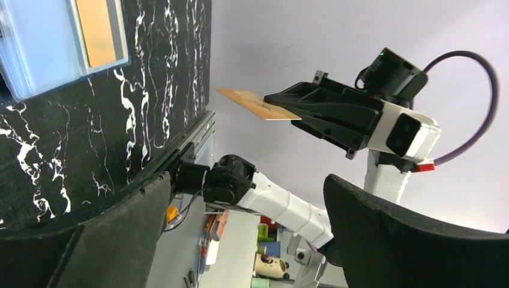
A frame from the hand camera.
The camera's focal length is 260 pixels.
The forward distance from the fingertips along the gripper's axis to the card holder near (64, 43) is 10 centimetres.
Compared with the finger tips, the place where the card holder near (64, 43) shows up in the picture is higher.
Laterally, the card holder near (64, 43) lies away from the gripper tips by 14 centimetres to the left.
